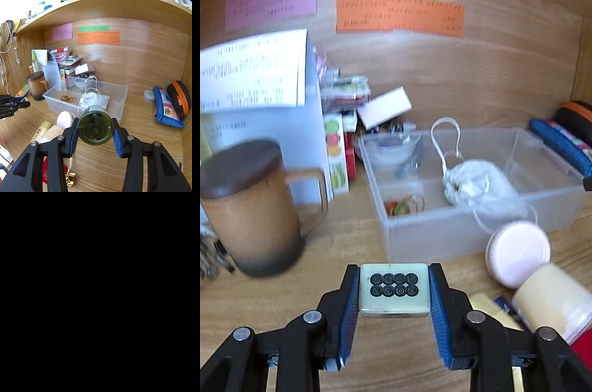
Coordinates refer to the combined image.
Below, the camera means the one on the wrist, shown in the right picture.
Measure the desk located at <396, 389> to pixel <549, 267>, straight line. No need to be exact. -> 16 centimeters
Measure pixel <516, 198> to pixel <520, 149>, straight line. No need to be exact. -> 19 centimeters
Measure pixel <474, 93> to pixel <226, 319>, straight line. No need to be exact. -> 50 centimeters
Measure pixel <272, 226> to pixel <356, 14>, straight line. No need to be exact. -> 32 centimeters
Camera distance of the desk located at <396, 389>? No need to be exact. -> 14 centimeters
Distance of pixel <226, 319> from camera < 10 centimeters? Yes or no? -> No
